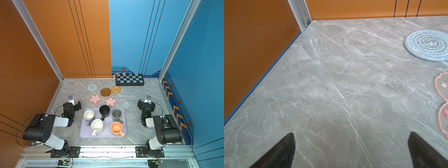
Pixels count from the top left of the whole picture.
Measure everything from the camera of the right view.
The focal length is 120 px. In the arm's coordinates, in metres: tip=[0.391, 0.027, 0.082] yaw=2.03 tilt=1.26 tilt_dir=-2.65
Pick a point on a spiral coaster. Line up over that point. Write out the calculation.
Spiral coaster: at (431, 45)
Where the gripper would land: (356, 160)
Error right in the picture ≈ 0.171 m
Error up in the picture ≈ 0.186 m
Picture right, in the arm's axes = (cos(yaw), sin(yaw)) = (cos(2.03), sin(2.03)) = (-0.443, 0.896)
Picture up, in the arm's axes = (-sin(yaw), cos(yaw)) = (-0.896, -0.443)
Move = error right × picture right + error up × picture up = 0.171 × (-0.443, 0.896) + 0.186 × (-0.896, -0.443) = (-0.242, 0.071) m
Goal = tip + move = (0.391, 0.027) + (-0.242, 0.071) = (0.149, 0.098) m
Length of the move = √((-0.242)² + 0.071²) = 0.252 m
Lined up already (within 0.02 m)? 0.252 ≥ 0.02, so no
